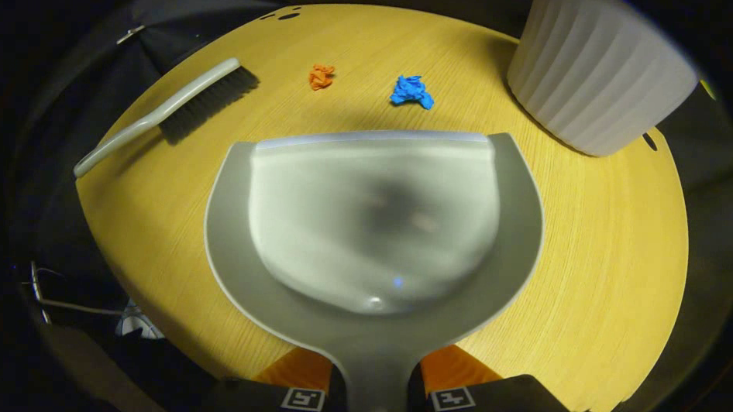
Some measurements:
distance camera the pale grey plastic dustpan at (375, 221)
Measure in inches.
6.7
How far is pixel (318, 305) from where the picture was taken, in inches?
5.7
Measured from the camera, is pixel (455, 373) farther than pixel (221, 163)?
no
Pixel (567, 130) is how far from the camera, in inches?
7.4
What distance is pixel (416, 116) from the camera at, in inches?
9.0
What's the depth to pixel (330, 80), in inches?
9.9
